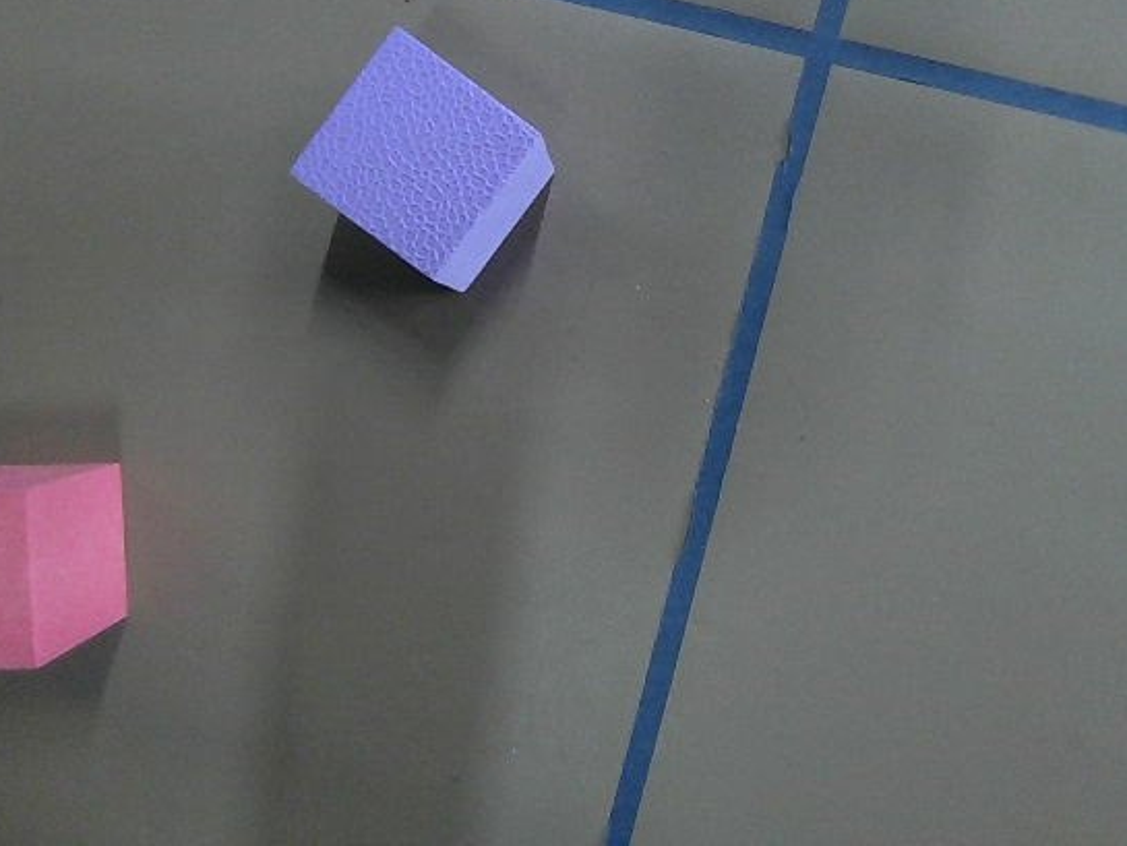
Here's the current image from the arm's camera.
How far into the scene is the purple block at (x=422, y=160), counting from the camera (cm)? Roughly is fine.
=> Looking through the camera, the purple block at (x=422, y=160) is about 31 centimetres away.
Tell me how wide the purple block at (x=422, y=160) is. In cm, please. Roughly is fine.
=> The breadth of the purple block at (x=422, y=160) is about 7 centimetres.
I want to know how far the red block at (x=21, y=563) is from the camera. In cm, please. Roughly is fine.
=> In camera coordinates, the red block at (x=21, y=563) has a depth of 31 centimetres.
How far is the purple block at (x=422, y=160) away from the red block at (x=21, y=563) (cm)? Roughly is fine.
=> The 3D distance between the purple block at (x=422, y=160) and the red block at (x=21, y=563) comes to 19 centimetres.
